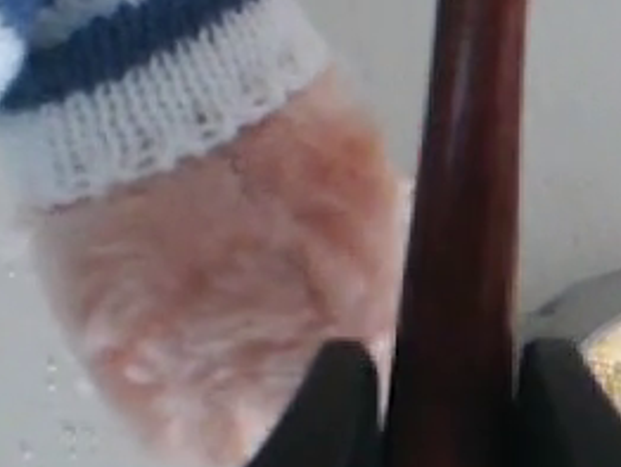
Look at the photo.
<question>How far do you reckon point (254, 465) is from point (197, 74)? I need it in mm.</question>
<answer>distance from point (254, 465) to point (197, 74) is roughly 67 millimeters</answer>
<question>camera to point (197, 74) distance pls
I need it in mm.</question>
<answer>Along the camera's viewing axis, point (197, 74) is 149 millimeters out.</answer>
<question>Estimate depth: point (269, 107). I need it in mm.</question>
<answer>Seen from the camera, point (269, 107) lies at a depth of 151 millimeters.</answer>
<question>Estimate depth: point (254, 465). I need it in mm.</question>
<answer>The distance from the camera to point (254, 465) is 94 millimeters.</answer>
<question>What depth would a depth sensor at the camera report for point (228, 304)? I need it in mm.</question>
<answer>The distance between the lens and point (228, 304) is 140 millimeters.</answer>
